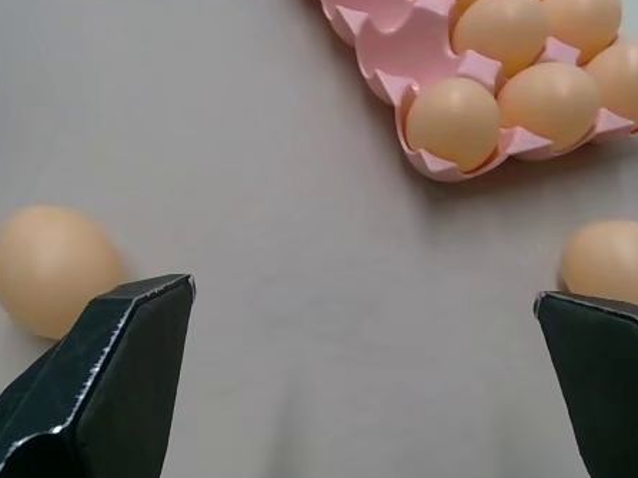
measured depth of the point at (518,62): 25.3 cm.
measured depth of the point at (297,373): 18.4 cm.
measured depth of the point at (103,401): 6.1 cm.
measured depth of the point at (418,211): 23.3 cm.
